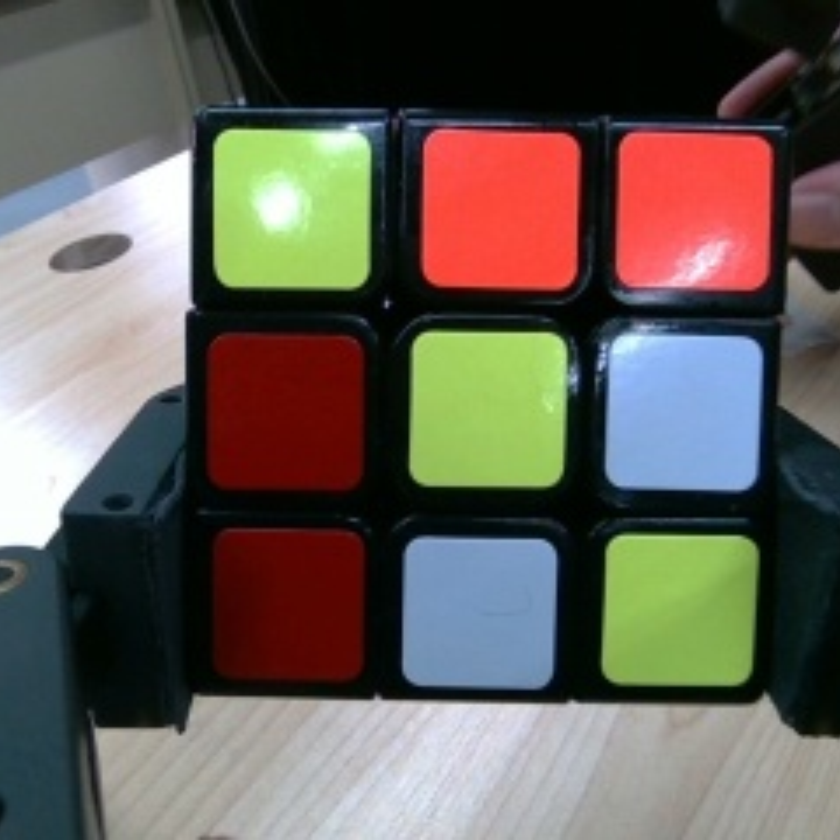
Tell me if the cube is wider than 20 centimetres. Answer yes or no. no
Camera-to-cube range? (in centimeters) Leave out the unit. 7.9
